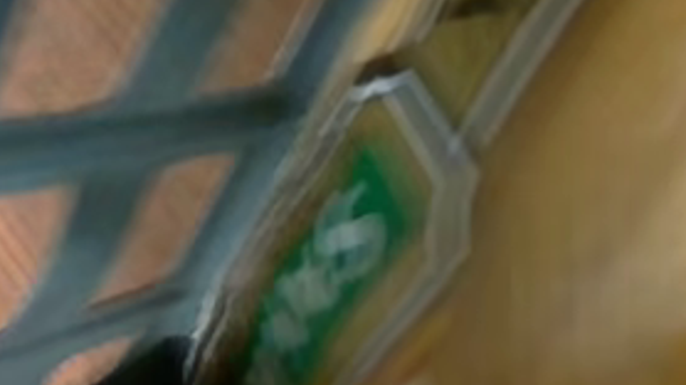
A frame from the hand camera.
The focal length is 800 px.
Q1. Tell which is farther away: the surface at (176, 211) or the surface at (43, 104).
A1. the surface at (176, 211)

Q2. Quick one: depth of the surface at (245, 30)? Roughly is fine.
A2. roughly 4 inches

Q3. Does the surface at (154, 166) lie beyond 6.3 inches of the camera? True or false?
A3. false

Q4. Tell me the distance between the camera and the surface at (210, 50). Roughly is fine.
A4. roughly 4 inches

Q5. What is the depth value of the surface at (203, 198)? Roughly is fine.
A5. roughly 5 inches

